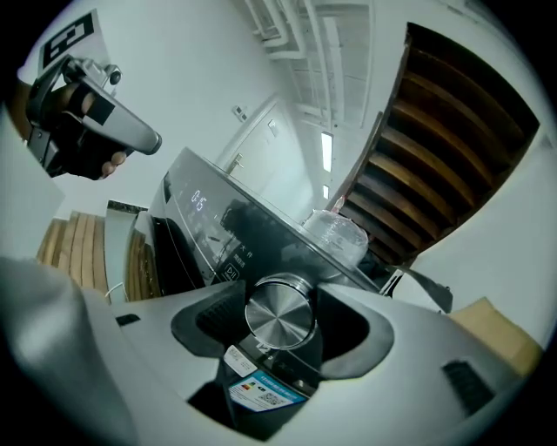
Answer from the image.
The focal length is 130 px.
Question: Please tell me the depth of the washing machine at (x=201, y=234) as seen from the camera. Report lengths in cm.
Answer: ~15 cm

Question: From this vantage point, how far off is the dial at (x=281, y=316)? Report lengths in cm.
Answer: ~9 cm

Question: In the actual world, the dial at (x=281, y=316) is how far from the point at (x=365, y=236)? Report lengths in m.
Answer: ~1.00 m

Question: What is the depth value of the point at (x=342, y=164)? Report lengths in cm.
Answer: ~263 cm

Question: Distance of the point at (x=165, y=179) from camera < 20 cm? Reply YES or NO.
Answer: NO

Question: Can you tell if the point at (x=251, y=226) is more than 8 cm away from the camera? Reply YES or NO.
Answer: YES

